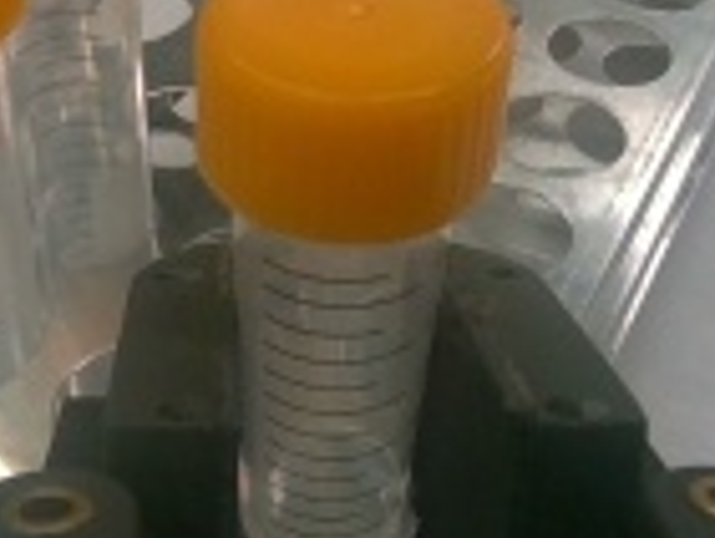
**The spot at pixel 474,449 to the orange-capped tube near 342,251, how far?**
approx. 20 mm

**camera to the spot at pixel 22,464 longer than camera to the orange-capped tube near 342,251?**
yes

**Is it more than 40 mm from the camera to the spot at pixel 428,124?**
yes

